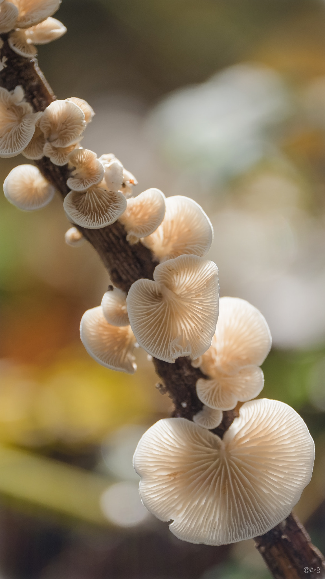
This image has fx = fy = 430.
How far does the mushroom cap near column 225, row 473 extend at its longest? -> Roughly 0.020 m.
